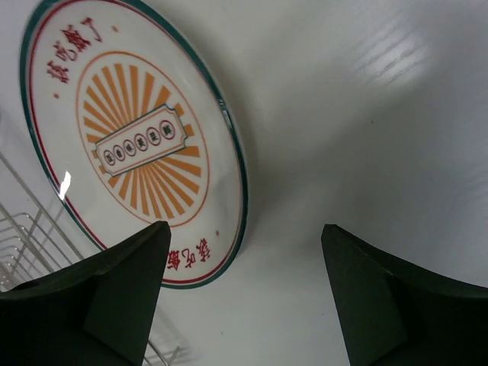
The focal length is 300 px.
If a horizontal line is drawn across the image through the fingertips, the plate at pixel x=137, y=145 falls above it.
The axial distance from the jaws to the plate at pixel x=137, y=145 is 8 cm.
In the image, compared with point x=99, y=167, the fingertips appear lower.
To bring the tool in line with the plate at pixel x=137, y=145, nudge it left.
